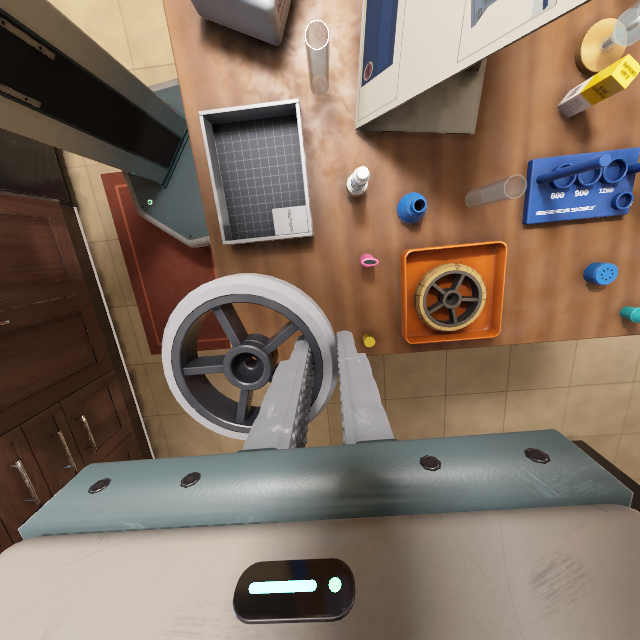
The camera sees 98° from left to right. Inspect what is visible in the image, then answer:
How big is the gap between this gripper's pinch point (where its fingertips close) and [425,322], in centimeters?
35.6

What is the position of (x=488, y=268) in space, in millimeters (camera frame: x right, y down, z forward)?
(305, -93, 500)

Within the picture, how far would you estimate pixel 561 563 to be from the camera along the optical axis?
43 millimetres

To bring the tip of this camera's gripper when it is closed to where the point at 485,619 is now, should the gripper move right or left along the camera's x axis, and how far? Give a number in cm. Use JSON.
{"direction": "right", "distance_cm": 1.8}

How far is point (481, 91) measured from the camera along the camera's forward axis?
16.87 inches

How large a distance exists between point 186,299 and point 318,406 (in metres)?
0.11

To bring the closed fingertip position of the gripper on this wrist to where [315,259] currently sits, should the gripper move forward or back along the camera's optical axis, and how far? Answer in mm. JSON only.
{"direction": "forward", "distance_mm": 301}

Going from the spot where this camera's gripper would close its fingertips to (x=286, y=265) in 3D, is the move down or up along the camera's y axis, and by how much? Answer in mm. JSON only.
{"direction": "up", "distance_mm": 122}

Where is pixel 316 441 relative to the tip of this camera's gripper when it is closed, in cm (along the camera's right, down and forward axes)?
(-2.5, 70.0, 143.2)

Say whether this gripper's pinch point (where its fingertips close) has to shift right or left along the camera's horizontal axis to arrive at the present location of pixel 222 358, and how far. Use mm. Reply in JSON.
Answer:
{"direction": "left", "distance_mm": 76}

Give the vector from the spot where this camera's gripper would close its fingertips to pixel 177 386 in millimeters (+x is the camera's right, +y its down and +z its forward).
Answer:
(-104, 26, -14)

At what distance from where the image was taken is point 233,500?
62mm

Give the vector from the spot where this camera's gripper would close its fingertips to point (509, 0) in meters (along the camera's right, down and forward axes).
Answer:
(0.162, -0.301, 0.035)

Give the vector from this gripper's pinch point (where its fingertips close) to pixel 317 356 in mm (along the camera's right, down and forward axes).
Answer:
(-6, 3, -24)

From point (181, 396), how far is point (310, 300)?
0.374ft

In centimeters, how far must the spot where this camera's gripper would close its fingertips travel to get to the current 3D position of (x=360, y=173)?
28.4

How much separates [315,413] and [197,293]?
11.3cm

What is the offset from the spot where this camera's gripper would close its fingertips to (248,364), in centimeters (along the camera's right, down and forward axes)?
(-5.6, 1.2, -0.6)

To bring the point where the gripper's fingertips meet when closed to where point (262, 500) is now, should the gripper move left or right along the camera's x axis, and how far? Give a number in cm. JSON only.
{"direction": "left", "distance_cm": 1.7}

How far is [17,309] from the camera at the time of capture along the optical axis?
98.0 cm
